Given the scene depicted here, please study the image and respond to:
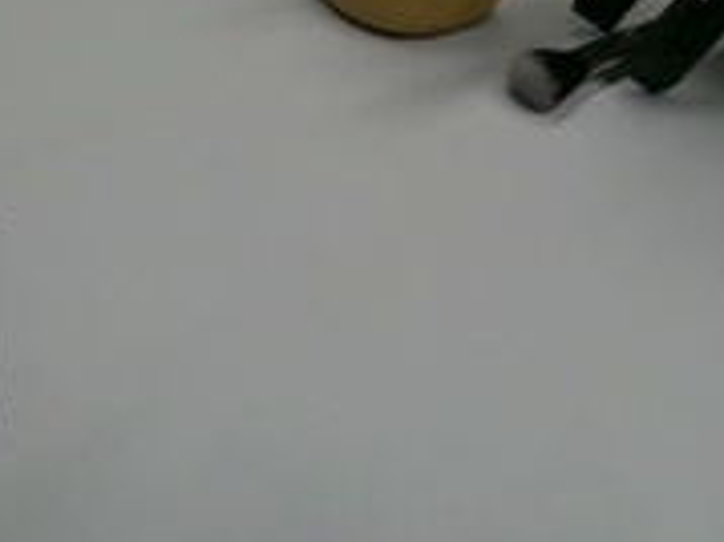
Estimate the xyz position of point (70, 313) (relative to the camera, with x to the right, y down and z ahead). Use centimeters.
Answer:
(-6.9, 1.0, 20.6)

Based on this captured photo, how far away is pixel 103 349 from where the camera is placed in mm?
200

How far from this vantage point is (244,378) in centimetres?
20.2

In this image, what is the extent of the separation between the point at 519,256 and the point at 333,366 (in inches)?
2.89

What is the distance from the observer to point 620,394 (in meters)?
0.220

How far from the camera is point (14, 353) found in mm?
194

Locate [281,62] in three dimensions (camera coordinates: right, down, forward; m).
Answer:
(-0.030, -0.077, 0.317)

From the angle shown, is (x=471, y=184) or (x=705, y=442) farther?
(x=471, y=184)

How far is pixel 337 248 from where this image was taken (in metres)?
0.243

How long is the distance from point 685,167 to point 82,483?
229mm

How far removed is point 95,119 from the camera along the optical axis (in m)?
0.269

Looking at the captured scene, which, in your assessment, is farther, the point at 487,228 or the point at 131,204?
the point at 487,228

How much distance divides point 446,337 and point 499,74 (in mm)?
151

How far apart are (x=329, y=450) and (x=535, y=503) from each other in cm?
4.5

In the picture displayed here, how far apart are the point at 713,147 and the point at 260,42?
0.565 ft

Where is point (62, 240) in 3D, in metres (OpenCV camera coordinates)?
(-0.078, -0.008, 0.224)

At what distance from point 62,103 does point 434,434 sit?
0.161m

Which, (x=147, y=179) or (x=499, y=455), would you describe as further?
(x=147, y=179)

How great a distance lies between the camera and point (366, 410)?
201 mm

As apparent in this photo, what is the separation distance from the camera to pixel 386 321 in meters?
0.224

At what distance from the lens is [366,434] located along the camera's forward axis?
0.195 metres

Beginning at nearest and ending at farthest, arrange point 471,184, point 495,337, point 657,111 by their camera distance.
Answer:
point 495,337, point 471,184, point 657,111

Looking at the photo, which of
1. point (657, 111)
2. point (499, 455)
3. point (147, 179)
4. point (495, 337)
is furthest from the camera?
point (657, 111)
